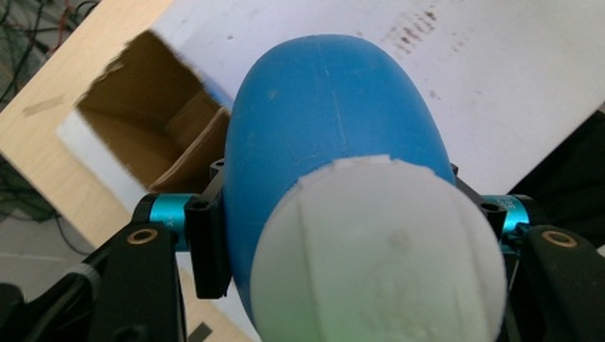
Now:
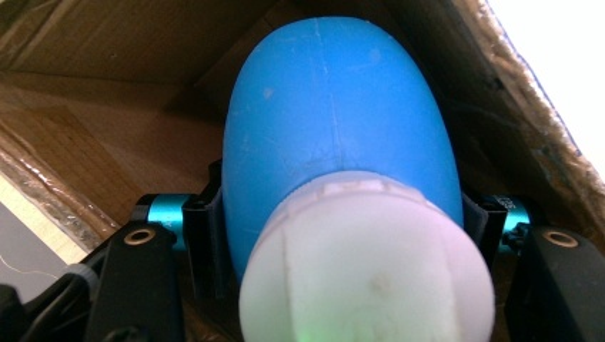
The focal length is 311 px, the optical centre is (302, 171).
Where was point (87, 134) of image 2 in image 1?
hidden
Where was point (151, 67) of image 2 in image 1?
[193, 175]
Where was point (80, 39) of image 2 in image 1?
[177, 175]
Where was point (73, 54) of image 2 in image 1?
[174, 180]
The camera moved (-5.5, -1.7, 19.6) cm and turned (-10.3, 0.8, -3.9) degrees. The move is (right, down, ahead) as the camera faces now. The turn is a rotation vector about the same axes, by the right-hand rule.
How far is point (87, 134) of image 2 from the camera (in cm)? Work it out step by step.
In image 1: hidden, so can't triangulate
Estimated depth ≈ 9.2 cm
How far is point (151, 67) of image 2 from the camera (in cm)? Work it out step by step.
In image 1: (193, 175)
Lens distortion: small
With the camera's turn undone = (193, 175) rotated by (10.3, -0.8, 3.9) degrees = (188, 111)
Disparity in y = 111 − 67 = 44 px
Pixels from centre = 111 − 171 = -60 px
Depth = (focal length × move down − pixels from centre × move ahead) ÷ disparity = (311 × (-1.7) − (-60) × 19.6) ÷ 44 = (-528.7 − (-1176)) ÷ 44 = 647.3 ÷ 44 = 14.7 cm
